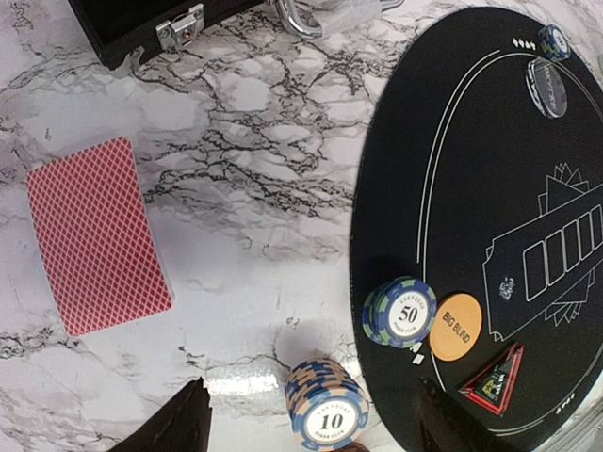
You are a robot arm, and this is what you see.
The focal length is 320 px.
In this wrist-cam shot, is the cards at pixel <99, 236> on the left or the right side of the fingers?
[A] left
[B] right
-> A
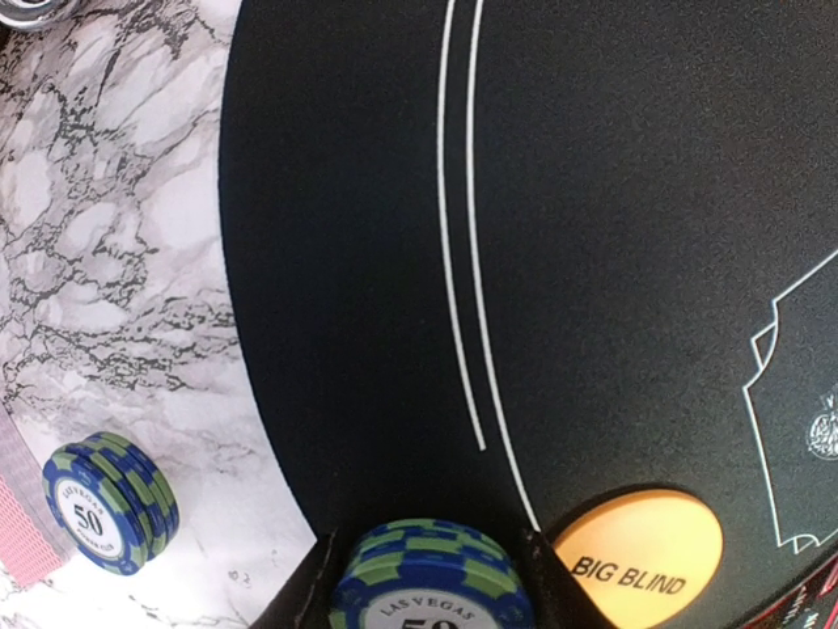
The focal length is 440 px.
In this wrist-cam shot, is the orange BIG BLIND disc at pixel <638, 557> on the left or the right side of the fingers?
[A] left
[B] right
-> B
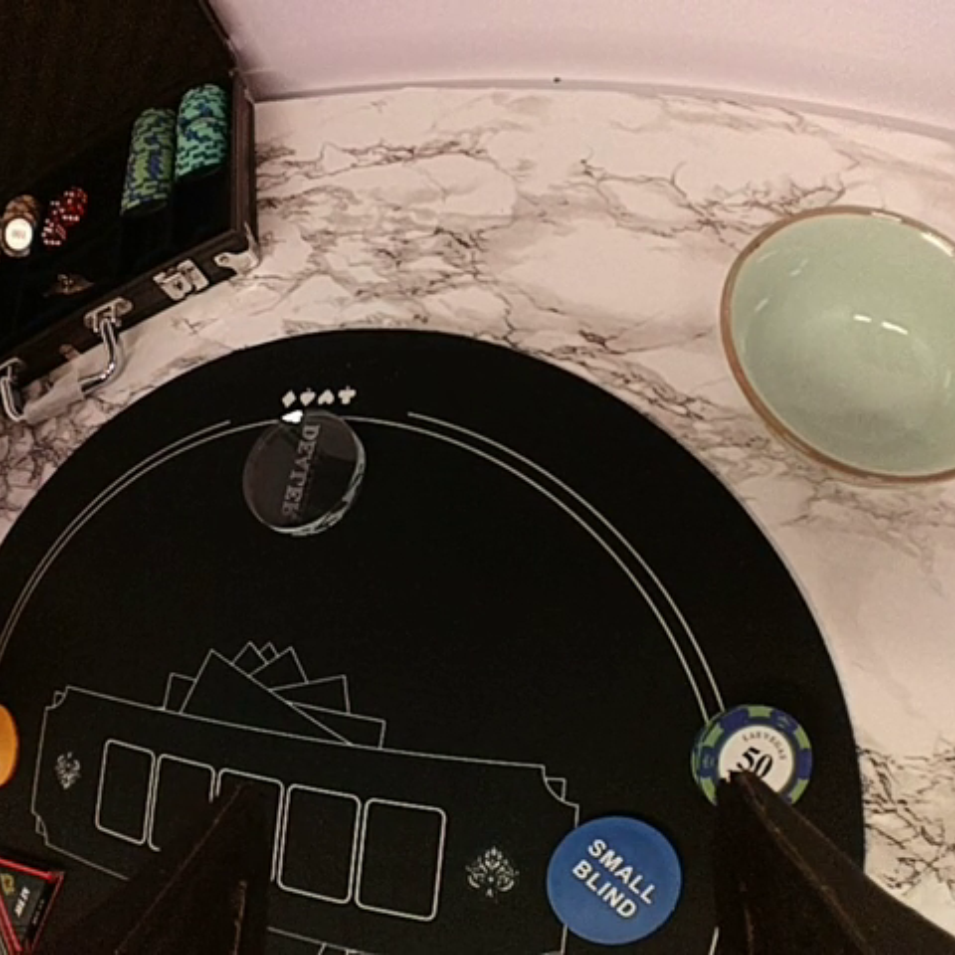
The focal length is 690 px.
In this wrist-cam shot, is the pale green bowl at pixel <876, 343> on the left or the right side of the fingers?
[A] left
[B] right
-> B
